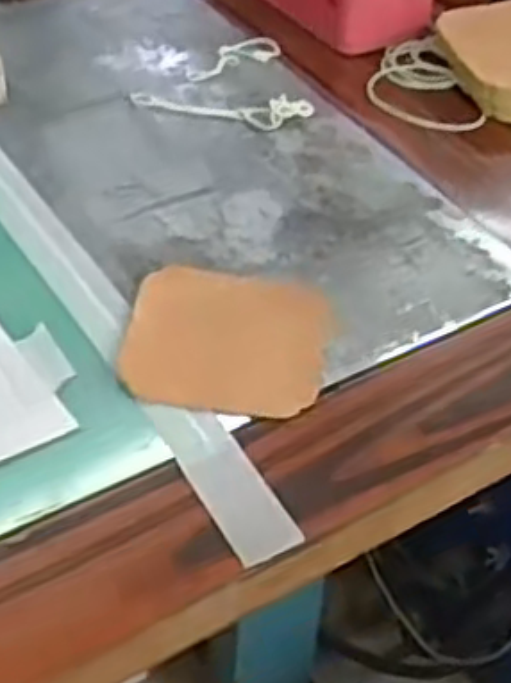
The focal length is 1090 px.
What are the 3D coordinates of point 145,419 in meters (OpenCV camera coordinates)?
(-0.041, 0.029, 0.414)

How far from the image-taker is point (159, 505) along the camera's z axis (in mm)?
390

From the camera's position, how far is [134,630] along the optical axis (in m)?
0.360

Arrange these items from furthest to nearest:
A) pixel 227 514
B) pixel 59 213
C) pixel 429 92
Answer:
pixel 429 92, pixel 59 213, pixel 227 514

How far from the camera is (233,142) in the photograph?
55.1cm

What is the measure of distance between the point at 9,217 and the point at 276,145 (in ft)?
0.463

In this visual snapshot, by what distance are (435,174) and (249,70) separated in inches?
5.04

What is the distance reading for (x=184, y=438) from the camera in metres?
0.409

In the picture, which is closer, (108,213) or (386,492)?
(386,492)

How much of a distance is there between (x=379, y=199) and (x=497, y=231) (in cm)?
5.9

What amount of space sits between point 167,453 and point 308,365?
2.80 inches

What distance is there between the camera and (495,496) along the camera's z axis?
1009 mm

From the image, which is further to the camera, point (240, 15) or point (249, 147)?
point (240, 15)

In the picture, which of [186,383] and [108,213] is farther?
[108,213]

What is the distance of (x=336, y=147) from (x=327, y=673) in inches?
28.62

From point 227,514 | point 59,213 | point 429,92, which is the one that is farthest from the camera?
point 429,92

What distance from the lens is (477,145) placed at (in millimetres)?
567

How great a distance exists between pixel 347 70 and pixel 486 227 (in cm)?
14.9

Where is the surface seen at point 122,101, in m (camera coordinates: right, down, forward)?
(-0.070, -0.127, 0.568)

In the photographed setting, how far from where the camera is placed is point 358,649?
113.6 centimetres

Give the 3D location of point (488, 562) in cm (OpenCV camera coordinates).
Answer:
(21.9, 20.7, 102.6)

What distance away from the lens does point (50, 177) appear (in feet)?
1.701

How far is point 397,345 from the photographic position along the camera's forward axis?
0.450m
